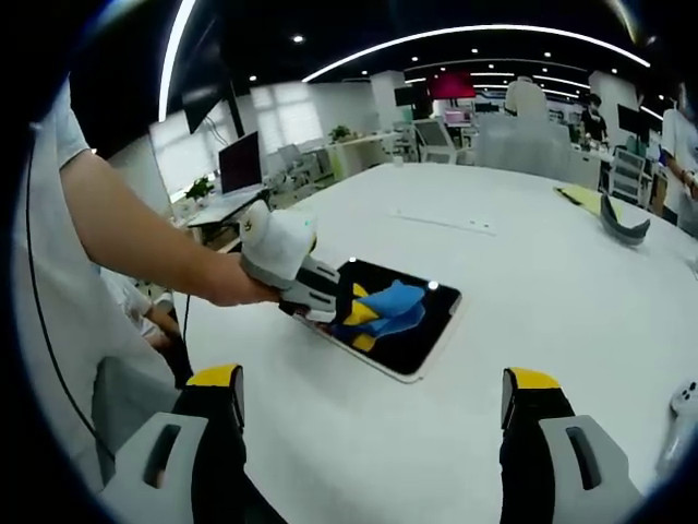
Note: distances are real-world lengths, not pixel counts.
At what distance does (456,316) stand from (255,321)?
0.321 metres

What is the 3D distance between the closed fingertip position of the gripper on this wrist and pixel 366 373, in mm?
138

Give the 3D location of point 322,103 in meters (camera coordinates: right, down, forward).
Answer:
(-0.969, -3.942, 4.416)

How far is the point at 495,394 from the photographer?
18.4cm

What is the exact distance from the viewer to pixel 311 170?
13.682 ft

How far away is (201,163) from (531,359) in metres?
4.841

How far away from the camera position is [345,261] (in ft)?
1.493

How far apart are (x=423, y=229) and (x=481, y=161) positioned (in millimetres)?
688

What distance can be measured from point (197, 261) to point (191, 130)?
109.1cm

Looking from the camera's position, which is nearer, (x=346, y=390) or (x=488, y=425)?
(x=488, y=425)

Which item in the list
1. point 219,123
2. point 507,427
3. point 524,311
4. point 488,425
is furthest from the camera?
point 219,123

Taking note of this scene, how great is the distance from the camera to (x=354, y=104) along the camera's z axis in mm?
4981

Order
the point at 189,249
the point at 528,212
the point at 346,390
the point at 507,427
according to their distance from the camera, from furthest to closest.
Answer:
the point at 528,212 → the point at 346,390 → the point at 189,249 → the point at 507,427

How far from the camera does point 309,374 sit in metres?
0.259

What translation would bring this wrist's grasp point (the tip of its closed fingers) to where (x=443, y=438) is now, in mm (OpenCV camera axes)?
(66, 108, 37)

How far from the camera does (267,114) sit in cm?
371.3

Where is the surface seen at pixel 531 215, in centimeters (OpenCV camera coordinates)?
(42.7, -13.1, 45.4)

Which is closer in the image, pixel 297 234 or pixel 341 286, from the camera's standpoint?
pixel 297 234

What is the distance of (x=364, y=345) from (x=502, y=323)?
18.3cm

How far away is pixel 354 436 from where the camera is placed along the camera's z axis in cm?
18.6

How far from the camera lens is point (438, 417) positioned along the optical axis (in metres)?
0.184

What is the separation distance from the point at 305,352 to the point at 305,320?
0.188 ft

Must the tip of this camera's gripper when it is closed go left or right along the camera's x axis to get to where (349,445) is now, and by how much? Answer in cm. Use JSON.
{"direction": "left", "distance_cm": 2.4}

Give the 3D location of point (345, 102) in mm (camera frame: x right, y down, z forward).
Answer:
(-451, -4253, 4776)

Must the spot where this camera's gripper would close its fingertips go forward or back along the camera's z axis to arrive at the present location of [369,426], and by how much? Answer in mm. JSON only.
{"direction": "forward", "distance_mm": 65}

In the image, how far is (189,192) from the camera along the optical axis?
7.324ft

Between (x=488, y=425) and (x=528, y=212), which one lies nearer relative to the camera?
(x=488, y=425)
